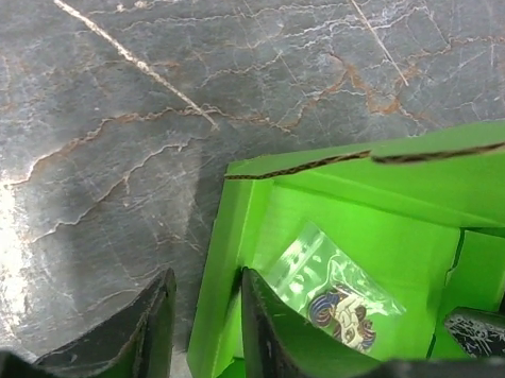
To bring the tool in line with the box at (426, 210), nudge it right.
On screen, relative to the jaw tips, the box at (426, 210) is higher.
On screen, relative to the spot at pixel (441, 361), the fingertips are higher.
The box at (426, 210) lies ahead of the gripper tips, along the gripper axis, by 37 millimetres.
